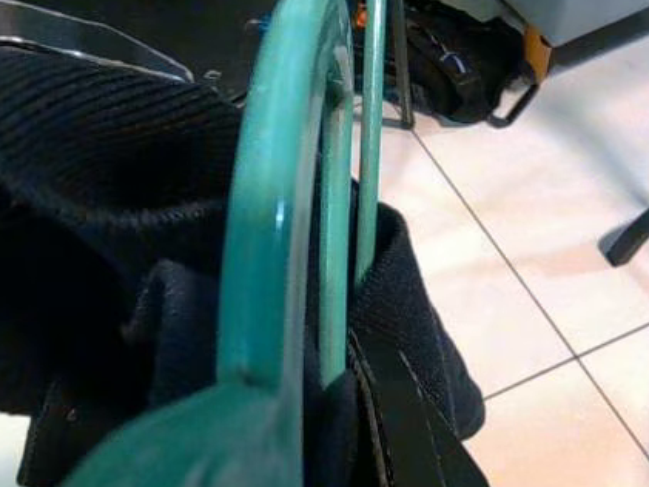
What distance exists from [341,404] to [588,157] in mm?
1061

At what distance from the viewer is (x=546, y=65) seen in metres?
1.070

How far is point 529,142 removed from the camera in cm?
106.1

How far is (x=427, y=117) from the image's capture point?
1097 mm

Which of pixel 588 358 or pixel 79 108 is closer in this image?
pixel 79 108

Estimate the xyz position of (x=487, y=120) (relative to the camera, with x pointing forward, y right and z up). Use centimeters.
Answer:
(108.8, 27.4, 20.6)

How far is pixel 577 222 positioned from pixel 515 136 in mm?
187

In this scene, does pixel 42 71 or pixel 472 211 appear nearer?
pixel 42 71

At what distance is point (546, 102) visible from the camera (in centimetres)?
111.0

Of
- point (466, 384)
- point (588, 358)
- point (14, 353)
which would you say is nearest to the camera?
point (14, 353)

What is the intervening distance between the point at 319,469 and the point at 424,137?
1.037 meters

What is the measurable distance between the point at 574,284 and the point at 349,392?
2.983 ft

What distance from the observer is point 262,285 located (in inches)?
2.31

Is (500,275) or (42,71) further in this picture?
(500,275)

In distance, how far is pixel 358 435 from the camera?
0.077 metres

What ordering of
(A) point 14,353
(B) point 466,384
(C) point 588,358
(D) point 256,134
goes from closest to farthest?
(D) point 256,134
(A) point 14,353
(B) point 466,384
(C) point 588,358

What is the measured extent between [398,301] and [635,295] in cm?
90.6

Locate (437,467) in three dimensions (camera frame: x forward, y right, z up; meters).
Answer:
(0.074, 0.013, -0.027)

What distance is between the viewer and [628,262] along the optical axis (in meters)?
0.932

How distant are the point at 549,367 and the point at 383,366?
2.719ft

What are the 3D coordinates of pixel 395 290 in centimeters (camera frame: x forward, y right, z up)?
(10.8, 1.2, -0.8)

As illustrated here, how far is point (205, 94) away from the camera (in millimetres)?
86

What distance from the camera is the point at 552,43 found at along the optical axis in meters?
0.984
